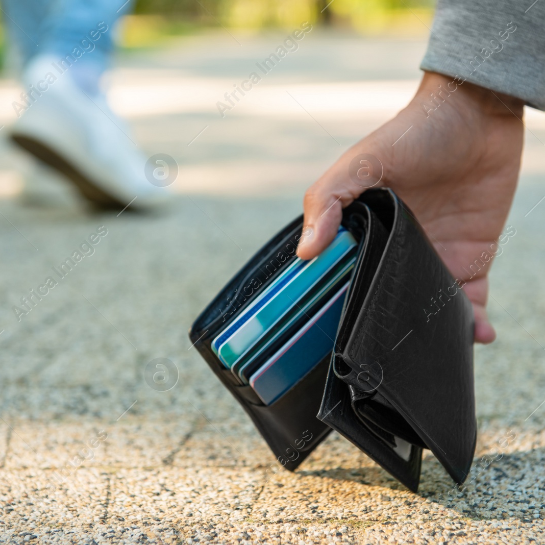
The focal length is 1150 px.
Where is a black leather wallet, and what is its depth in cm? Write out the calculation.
Position in the image: (372, 352)
Endpoints: (300, 218), (457, 482)
Apparent size = sqrt((457 - 300)^2 + (482 - 218)^2) = 307 px
Real size ≈ 11.9 cm
Distance from the camera = focal length * real size / apparent size = 1150 * 11.9 / 307 = 44.6 cm
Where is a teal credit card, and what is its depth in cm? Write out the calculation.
Position in the image: (279, 300)
Endpoints: (216, 354), (351, 235)
Apparent size = sqrt((351 - 216)^2 + (354 - 235)^2) = 180 px
Real size ≈ 7.1 cm
Distance from the camera = focal length * real size / apparent size = 1150 * 7.1 / 180 = 45.4 cm
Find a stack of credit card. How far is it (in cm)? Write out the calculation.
Position in the image: (289, 321)
Endpoints: (242, 384), (354, 240)
Apparent size = sqrt((354 - 242)^2 + (384 - 240)^2) = 182 px
Real size ≈ 7.3 cm
Distance from the camera = focal length * real size / apparent size = 1150 * 7.3 / 182 = 46.1 cm
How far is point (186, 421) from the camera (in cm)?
56.2
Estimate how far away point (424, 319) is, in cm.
44.2
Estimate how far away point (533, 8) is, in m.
0.499
